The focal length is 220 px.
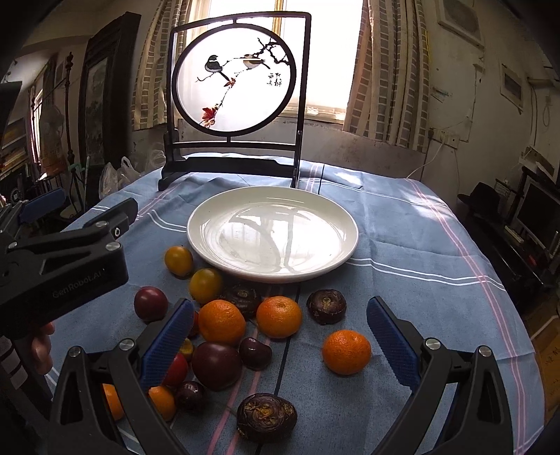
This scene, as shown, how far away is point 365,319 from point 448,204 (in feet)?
4.106

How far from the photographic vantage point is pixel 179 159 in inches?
20.97

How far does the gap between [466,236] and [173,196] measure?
26.59 inches

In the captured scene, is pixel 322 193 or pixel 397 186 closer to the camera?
pixel 322 193

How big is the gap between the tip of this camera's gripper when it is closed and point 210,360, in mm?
79

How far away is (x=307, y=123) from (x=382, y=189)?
27.07 inches

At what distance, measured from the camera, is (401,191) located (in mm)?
564

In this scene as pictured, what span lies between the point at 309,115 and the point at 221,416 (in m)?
1.201

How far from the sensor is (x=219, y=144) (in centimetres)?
47.6

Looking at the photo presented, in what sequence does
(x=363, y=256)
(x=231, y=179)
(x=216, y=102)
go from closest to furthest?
(x=363, y=256) → (x=216, y=102) → (x=231, y=179)

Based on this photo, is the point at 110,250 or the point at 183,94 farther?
the point at 183,94

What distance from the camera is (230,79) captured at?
0.387 metres

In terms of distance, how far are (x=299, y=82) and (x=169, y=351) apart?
1.707 ft

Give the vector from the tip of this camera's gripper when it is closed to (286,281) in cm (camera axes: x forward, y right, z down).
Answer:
(9.9, 0.5, 0.9)

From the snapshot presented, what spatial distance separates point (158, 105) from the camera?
885 millimetres

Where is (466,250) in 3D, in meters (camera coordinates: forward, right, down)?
(0.314, 0.373, 0.025)

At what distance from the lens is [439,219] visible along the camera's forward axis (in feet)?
1.374

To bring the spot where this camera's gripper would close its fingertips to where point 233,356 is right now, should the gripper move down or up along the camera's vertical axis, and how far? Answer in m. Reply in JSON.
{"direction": "down", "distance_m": 0.055}

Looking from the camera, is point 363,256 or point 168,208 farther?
point 168,208

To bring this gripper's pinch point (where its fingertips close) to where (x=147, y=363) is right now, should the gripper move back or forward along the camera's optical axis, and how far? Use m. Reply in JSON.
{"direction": "back", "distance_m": 0.071}

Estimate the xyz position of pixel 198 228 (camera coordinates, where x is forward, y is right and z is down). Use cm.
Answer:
(30.4, -12.3, -1.5)

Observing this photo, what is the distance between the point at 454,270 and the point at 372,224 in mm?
185

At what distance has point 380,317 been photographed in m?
0.093

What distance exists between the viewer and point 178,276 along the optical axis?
25.1cm

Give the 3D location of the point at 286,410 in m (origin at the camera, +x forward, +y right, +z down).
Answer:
(0.120, 0.004, 0.125)

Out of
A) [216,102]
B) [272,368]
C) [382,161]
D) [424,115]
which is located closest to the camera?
[272,368]

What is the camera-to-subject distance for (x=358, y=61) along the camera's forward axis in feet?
2.269
